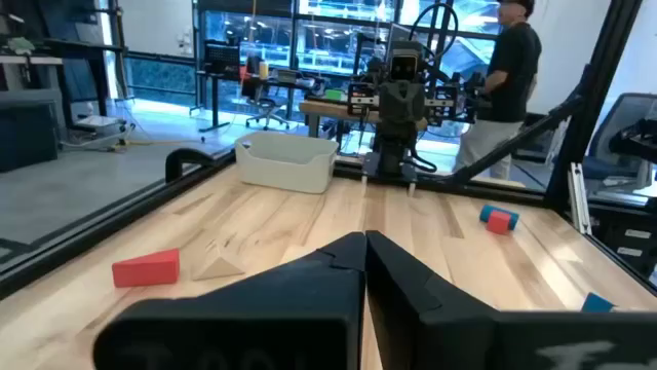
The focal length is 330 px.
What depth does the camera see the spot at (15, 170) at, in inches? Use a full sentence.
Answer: The z-distance from the camera to the spot at (15, 170) is 102.8 in.
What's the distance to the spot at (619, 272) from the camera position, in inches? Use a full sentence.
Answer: The spot at (619, 272) sits 19.3 in from the camera.
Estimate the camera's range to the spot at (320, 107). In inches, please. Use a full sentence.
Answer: The camera's distance to the spot at (320, 107) comes out to 78.6 in.
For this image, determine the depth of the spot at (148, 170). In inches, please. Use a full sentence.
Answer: Relative to the camera, the spot at (148, 170) sits at a depth of 114.8 in.
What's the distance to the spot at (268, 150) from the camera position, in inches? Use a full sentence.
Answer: The spot at (268, 150) has a depth from the camera of 29.5 in.
